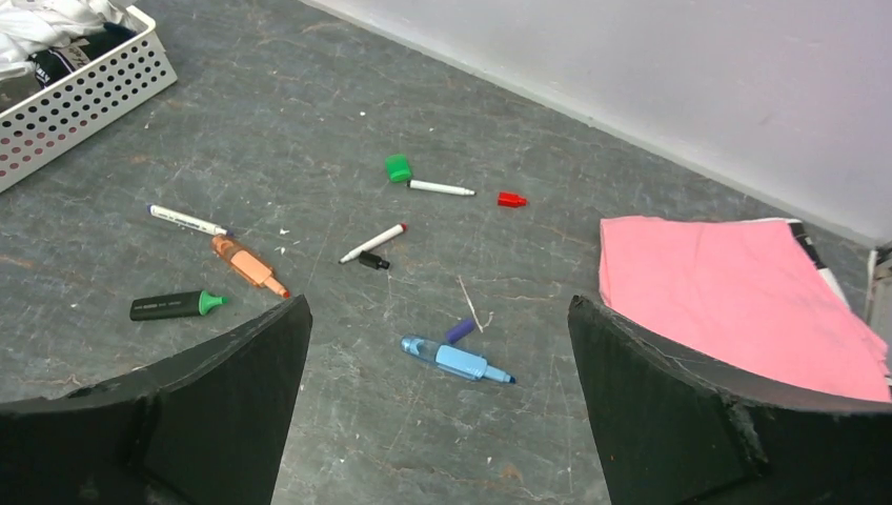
The horizontal offset in the image from the tool tip to the purple cap at (466, 326) is 2.5 cm right.
The gripper's remaining advance to be level with the red cap at (509, 200) is 31.0 cm.
The TCP must translate sideways to align with the blue marker at (463, 363), by 2.1 cm right.
Aligning the TCP with the red cap at (509, 200) requires a shift to the right.
From the end effector fingertips to the small green plastic cap at (398, 163) it is 43.5 cm.
